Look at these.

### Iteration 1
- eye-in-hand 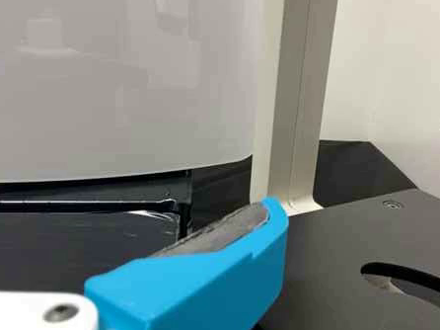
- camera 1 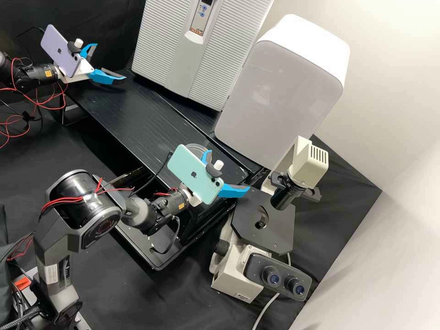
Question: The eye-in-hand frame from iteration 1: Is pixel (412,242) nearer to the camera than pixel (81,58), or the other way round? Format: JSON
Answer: {"result": "pixel (412,242)"}

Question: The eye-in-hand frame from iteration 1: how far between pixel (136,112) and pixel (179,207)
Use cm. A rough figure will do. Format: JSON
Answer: {"result_cm": 8}


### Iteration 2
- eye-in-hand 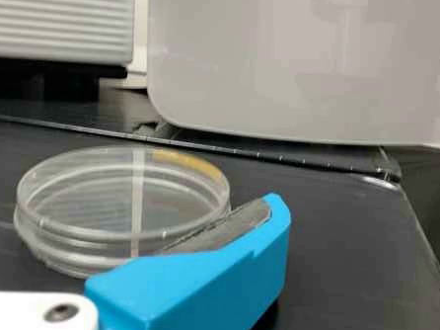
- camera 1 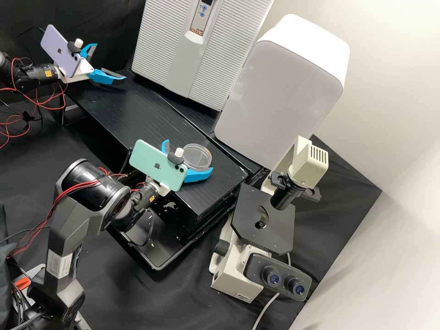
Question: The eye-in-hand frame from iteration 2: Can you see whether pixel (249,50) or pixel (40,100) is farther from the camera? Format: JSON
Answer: {"result": "pixel (40,100)"}


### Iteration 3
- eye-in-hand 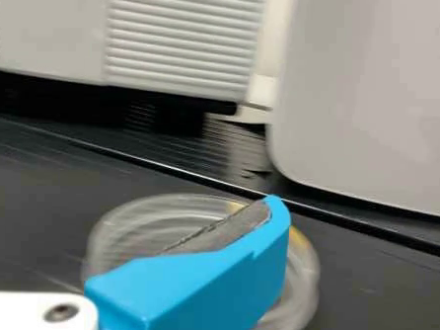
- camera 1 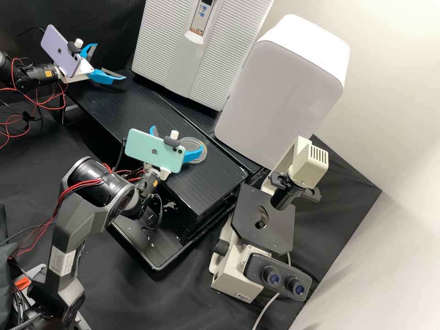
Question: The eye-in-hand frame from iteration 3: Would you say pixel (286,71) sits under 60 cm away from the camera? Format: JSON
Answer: {"result": true}

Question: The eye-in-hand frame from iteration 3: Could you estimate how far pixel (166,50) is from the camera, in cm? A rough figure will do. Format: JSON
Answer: {"result_cm": 36}

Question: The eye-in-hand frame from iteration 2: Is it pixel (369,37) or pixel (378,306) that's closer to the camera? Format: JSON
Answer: {"result": "pixel (378,306)"}

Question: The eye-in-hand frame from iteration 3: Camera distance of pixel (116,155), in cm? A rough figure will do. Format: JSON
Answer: {"result_cm": 33}

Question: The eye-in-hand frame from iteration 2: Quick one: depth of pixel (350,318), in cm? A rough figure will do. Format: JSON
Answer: {"result_cm": 16}

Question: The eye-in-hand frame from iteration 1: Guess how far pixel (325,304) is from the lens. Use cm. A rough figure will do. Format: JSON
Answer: {"result_cm": 19}

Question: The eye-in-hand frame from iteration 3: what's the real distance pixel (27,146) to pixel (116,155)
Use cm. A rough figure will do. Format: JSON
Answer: {"result_cm": 6}

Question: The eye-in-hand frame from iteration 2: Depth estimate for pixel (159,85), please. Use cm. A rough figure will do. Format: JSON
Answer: {"result_cm": 32}

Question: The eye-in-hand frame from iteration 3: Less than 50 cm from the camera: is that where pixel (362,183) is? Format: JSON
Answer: {"result": true}

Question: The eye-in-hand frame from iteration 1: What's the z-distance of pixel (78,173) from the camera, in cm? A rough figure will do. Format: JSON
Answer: {"result_cm": 34}

